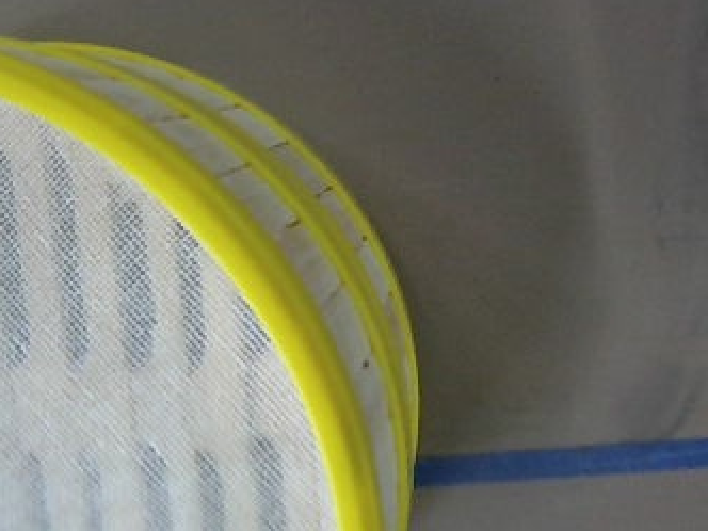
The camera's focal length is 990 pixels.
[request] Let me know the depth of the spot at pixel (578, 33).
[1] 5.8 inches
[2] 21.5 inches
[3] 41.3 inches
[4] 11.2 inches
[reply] 4
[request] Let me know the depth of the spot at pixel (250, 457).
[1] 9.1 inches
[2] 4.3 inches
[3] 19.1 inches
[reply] 1
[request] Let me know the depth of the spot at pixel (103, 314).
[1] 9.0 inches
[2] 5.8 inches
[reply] 1
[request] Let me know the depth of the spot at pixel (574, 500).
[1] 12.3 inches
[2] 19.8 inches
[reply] 1
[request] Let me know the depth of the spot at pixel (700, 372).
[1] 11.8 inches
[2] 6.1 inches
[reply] 1
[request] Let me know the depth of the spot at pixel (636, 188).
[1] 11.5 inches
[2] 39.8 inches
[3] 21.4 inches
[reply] 1
